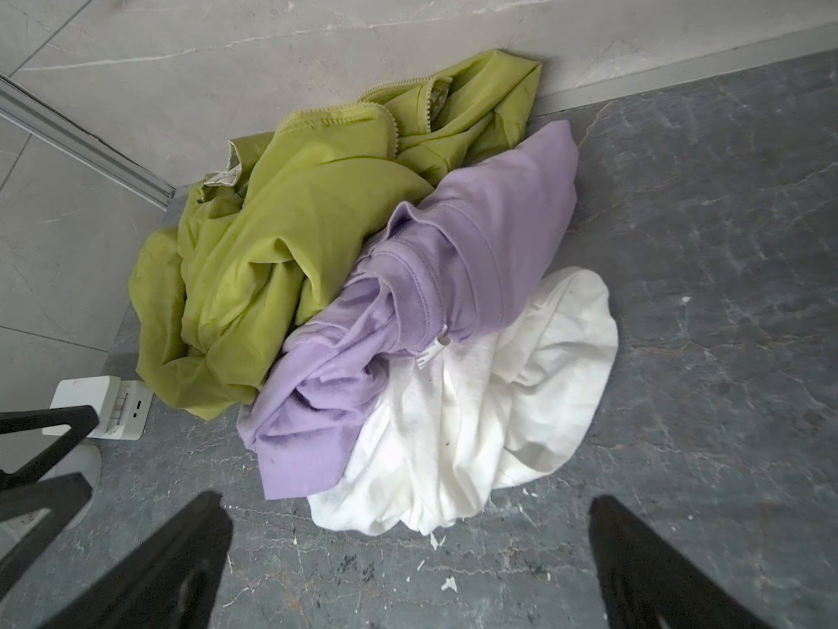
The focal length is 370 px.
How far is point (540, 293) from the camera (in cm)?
26.4
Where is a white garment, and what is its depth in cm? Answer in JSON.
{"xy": [502, 402], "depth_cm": 23.2}
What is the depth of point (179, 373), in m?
0.314
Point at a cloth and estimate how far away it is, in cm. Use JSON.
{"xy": [451, 276], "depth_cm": 20.9}
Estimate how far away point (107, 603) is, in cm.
6.0
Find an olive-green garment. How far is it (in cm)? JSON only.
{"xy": [273, 243], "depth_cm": 21.2}
